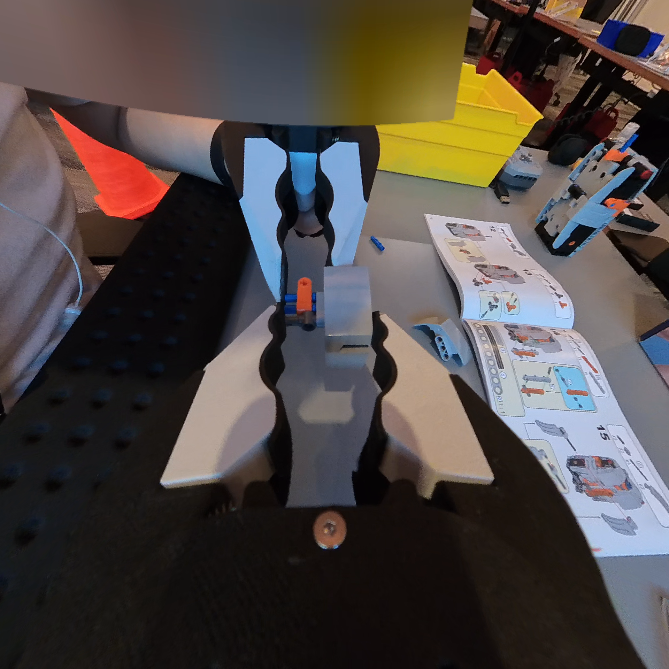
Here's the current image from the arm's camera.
> Depth check: which is nearer the camera, the spot at pixel (469, 302) or the spot at pixel (649, 12)?
spot at pixel (469, 302)
> How far into the scene is the spot at pixel (227, 461), counting from the camera? (Unit: millimeters)
65
> does the spot at pixel (487, 176) sit closer to the lens than the spot at pixel (256, 341) does
No.
> How far back from the lens is the spot at pixel (169, 590)? (Unit: millimeters)
43
> Estimate how far from the lens the spot at pixel (553, 400) is. (Unit: millimeters)
239
